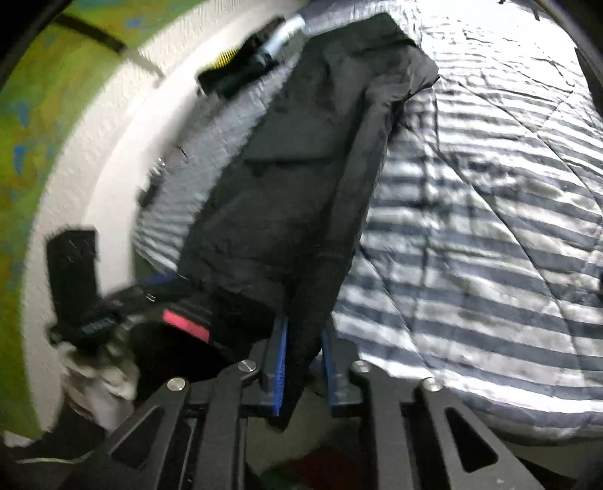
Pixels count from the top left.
I want to know how far the point at (341, 368) is from the camera. Give it in cm.
7.7
I want to know how far the jacket at (301, 188) is from the camera. Give it in cm.
18.3
I want to know how far the point at (446, 169) is from the camera. Give it in cm.
14.1
I want to know how far the point at (247, 299) is from the camera. Give it in cm.
17.3
I want to know how far the point at (413, 78) is from the camera. Give it in cm.
15.4
I want to know how far the point at (339, 67) is from the camera. Give it in cm.
20.4
